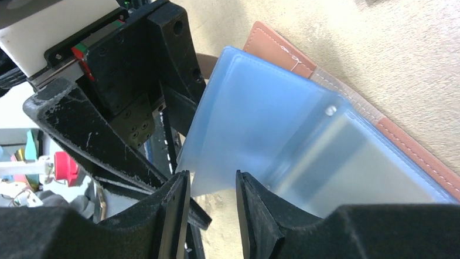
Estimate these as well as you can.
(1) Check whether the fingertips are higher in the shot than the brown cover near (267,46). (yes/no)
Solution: no
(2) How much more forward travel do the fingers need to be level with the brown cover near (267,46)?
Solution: 0.088 m
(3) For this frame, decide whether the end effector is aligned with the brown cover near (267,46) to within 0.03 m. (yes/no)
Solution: no
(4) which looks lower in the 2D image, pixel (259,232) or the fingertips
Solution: pixel (259,232)
